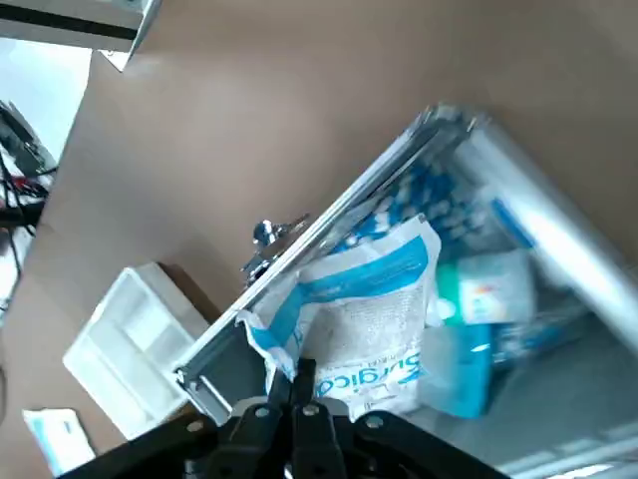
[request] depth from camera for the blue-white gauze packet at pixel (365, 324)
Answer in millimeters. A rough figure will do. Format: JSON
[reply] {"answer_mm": 152}
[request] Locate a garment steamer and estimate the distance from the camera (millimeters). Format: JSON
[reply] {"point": null, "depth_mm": null}
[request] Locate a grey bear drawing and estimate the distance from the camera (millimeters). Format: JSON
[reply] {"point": null, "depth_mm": null}
